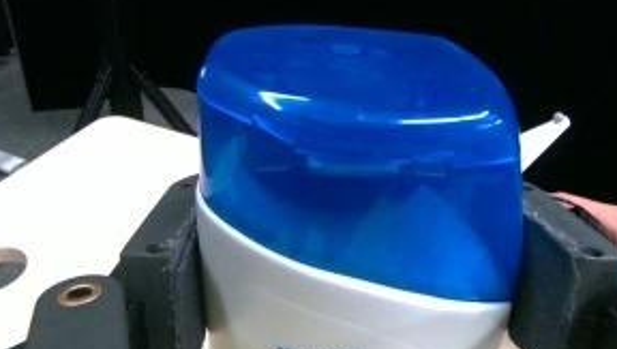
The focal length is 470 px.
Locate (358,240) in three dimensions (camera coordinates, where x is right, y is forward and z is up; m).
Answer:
(0.007, 0.066, -0.009)

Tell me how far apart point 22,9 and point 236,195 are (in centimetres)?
153.1

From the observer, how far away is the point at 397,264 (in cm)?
6.8

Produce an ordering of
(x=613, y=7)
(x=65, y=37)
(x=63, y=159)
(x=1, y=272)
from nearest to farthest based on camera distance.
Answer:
(x=1, y=272), (x=63, y=159), (x=613, y=7), (x=65, y=37)

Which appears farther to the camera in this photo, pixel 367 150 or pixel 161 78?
pixel 161 78

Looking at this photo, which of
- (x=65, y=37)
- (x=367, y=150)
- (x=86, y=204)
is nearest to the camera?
(x=367, y=150)

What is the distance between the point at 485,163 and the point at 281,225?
0.099 feet

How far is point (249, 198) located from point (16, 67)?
2337 millimetres

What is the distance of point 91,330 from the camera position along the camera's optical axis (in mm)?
59

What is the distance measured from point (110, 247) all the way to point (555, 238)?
1.281 feet

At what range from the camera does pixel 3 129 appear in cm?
162.6

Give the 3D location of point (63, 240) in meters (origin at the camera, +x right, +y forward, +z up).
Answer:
(-0.212, 0.400, -0.057)

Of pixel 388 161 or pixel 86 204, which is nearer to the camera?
pixel 388 161

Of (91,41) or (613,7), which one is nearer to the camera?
(613,7)

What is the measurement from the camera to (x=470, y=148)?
64mm

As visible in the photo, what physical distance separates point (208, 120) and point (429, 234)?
36 mm

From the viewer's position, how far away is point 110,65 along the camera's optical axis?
1.43 metres

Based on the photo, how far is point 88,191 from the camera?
455mm

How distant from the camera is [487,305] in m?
0.08

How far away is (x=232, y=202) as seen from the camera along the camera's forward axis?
0.07m

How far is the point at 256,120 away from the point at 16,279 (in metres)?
0.40

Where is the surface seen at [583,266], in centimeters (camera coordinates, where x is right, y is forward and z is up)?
(4.1, 6.9, -1.4)

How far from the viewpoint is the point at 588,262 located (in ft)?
0.23
